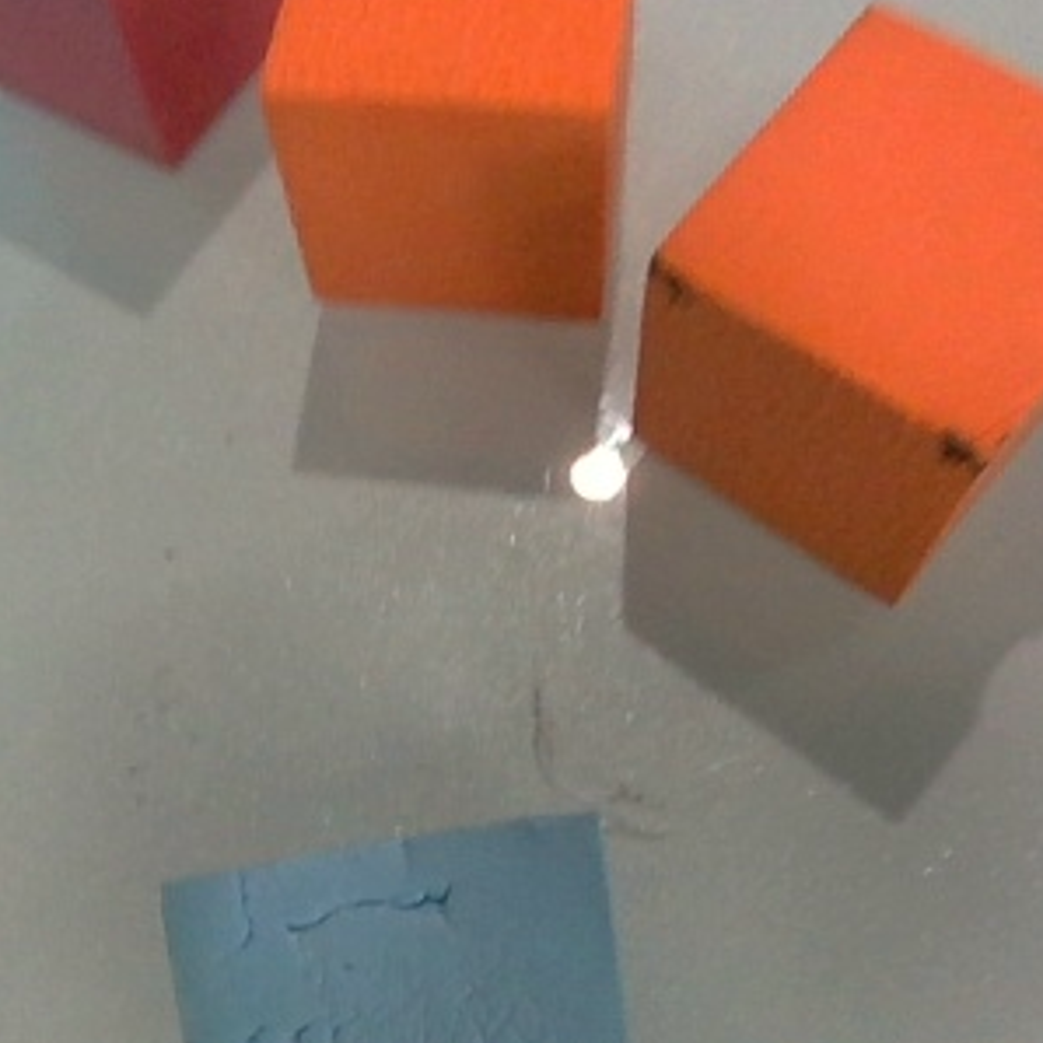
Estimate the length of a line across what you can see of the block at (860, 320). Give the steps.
True span ~ 8.2 cm
Edges: (736, 503), (1026, 79)
Span in the image = sqrt((1026 - 736)**2 + (503 - 79)**2) = 514 px
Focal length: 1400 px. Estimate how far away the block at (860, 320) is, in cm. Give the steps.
Distance = focal length * true span / span in the image = 1400 * 8.2 / 514 = 22.3 cm
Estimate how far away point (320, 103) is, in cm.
23.8
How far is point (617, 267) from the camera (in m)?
0.286
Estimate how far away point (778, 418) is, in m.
0.230
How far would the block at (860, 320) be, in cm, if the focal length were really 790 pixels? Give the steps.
Distance = focal length * true span / span in the image = 790 * 8.2 / 514 = 12.6 cm
